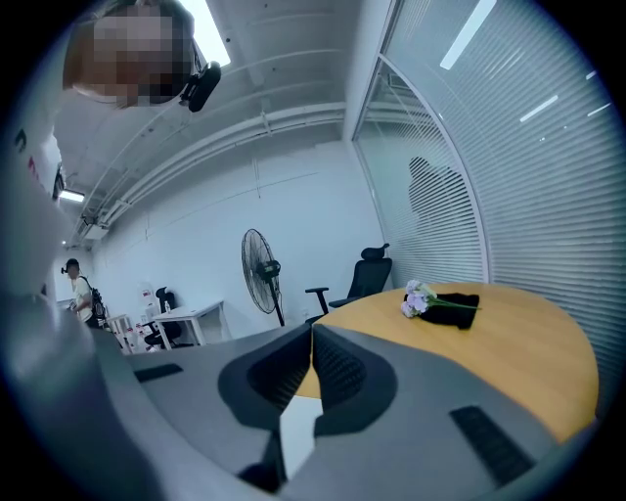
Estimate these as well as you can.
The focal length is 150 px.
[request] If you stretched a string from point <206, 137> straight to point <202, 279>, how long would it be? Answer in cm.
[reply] 194
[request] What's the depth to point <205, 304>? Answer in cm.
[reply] 172
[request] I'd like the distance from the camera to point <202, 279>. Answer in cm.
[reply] 182
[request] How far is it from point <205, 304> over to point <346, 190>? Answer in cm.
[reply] 252
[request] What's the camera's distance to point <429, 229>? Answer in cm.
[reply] 88
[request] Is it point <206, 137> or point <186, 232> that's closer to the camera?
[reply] point <206, 137>
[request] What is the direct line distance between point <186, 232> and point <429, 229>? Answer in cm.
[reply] 298
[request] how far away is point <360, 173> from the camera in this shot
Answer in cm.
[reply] 172
